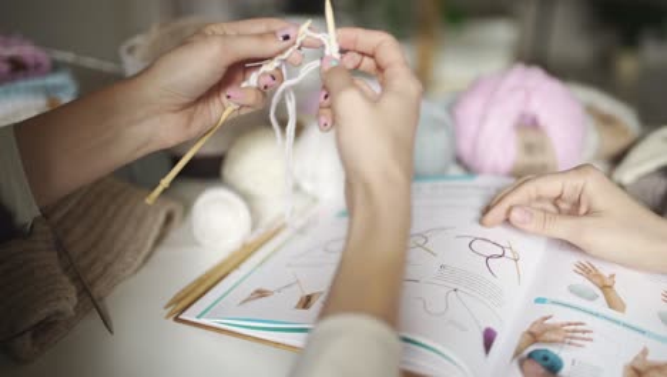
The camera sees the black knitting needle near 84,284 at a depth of 78 cm.
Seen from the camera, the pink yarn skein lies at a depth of 100 cm.
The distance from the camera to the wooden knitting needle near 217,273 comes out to 83 cm.
